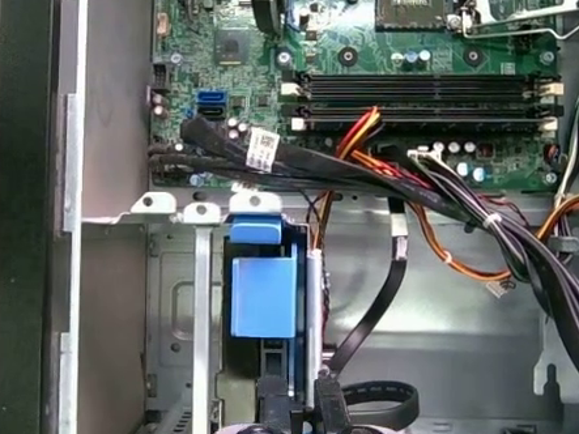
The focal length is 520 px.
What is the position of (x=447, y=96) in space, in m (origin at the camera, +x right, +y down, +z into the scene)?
(0.092, -0.071, 0.304)

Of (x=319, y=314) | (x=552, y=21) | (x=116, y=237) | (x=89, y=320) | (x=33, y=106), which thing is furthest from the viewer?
(x=552, y=21)

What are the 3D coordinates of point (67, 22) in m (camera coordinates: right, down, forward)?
(-0.072, -0.063, 0.162)

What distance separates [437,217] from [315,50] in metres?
0.126

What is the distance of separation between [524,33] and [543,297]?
159 mm

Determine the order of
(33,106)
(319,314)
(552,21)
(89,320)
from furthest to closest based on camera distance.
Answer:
(552,21)
(89,320)
(319,314)
(33,106)

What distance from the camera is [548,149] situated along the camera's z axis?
0.304 metres

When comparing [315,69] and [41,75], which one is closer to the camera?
[41,75]

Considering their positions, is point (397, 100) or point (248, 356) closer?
point (248, 356)

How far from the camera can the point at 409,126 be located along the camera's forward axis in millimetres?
290

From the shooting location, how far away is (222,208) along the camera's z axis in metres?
0.325

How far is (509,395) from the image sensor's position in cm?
32.6

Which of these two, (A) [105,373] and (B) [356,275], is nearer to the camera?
(A) [105,373]

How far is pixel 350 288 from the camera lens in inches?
12.86

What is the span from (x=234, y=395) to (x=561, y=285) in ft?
0.476

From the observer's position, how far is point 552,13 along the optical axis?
291 mm

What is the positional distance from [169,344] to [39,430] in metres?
0.169

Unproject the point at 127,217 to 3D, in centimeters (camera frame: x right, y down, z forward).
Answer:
(-5.6, 0.0, 17.6)

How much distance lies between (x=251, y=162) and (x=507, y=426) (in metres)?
0.229

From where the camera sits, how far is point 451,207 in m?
0.256

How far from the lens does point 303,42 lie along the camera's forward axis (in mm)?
312

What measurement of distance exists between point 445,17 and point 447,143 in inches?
3.00

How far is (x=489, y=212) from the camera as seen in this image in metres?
0.247
